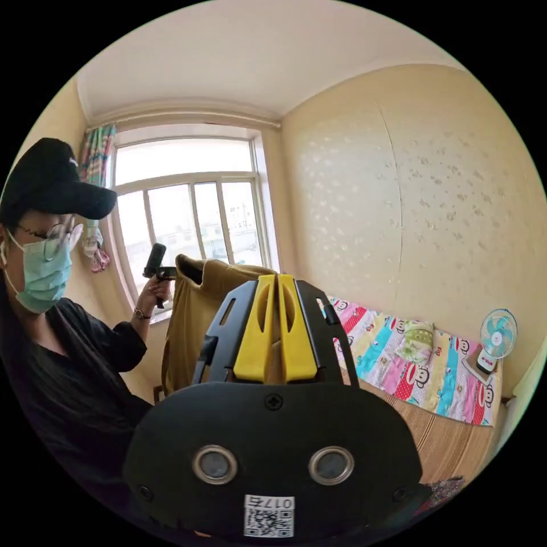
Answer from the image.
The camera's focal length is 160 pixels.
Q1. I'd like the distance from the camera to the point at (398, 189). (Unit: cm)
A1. approximately 89 cm

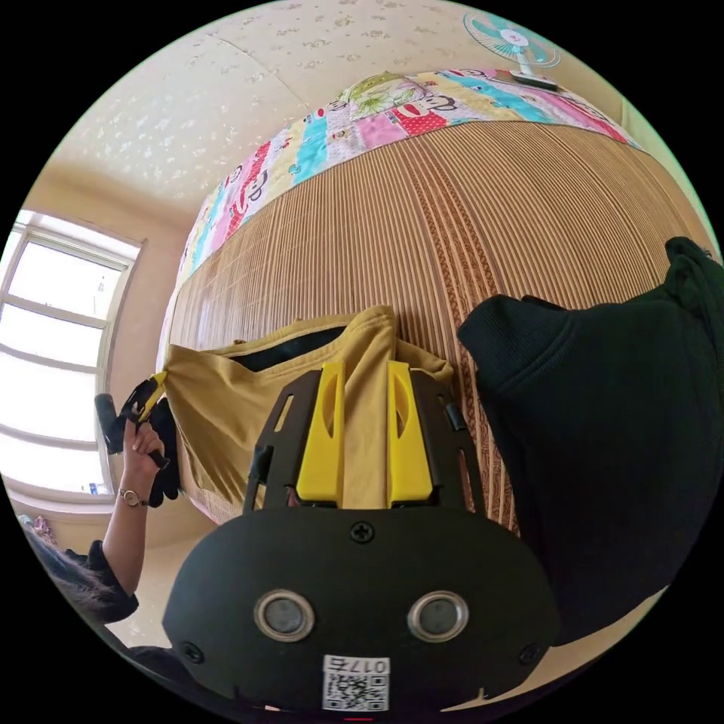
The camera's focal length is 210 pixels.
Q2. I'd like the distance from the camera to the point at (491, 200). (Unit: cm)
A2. approximately 18 cm

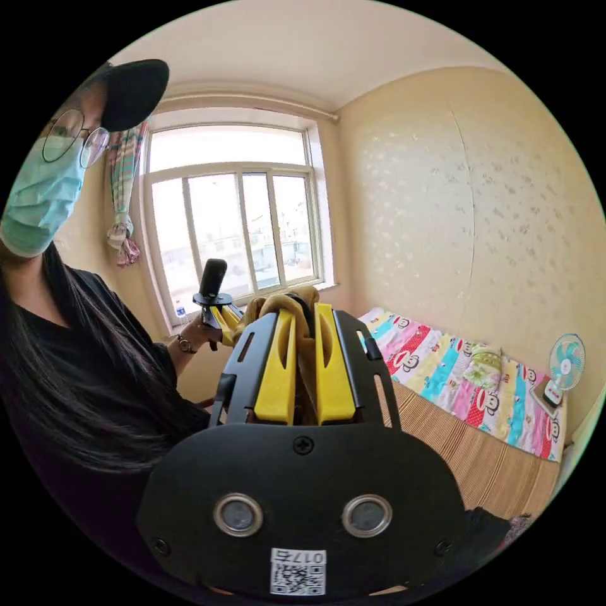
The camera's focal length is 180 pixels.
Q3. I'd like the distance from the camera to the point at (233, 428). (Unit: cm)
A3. approximately 5 cm

